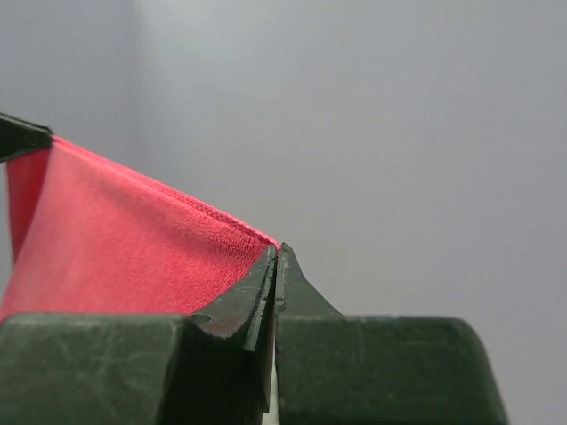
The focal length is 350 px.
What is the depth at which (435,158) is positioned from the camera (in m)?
0.584

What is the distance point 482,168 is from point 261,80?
1.440ft

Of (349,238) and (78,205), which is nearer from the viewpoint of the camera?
(78,205)

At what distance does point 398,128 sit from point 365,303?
361mm

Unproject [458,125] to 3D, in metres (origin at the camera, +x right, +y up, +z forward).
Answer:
(0.282, 0.140, 0.553)

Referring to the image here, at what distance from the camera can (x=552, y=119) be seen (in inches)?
19.35

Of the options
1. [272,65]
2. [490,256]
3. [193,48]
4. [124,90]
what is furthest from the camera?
[124,90]

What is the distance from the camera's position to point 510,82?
50.7cm

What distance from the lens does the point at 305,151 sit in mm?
698

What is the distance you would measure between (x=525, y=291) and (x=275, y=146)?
0.521 m

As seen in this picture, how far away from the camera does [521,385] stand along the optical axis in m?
0.610

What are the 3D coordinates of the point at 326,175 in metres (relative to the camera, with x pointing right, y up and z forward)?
(0.085, 0.073, 0.692)

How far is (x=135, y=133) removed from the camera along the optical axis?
902 millimetres

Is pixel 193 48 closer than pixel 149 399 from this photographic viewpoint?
No

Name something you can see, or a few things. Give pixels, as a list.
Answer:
- towel [115, 248]

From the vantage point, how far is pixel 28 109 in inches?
28.86

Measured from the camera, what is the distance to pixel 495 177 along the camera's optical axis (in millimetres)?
546

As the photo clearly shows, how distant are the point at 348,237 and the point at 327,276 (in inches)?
4.24
